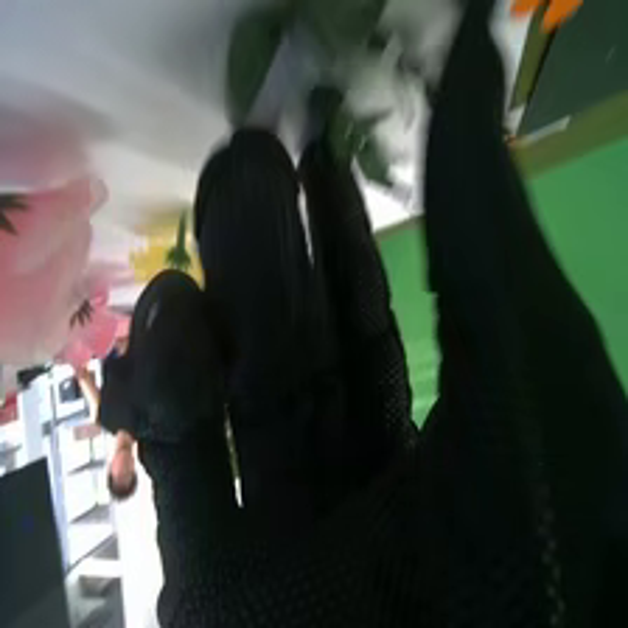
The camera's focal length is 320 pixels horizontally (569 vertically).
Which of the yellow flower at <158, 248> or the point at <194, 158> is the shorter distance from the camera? The point at <194, 158>
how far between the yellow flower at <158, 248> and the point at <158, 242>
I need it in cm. About 0.2 cm
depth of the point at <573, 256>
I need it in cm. About 32.2 cm
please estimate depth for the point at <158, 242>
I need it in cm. About 16.4 cm
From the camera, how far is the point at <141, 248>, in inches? About 6.9 in
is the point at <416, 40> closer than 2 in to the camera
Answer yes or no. No
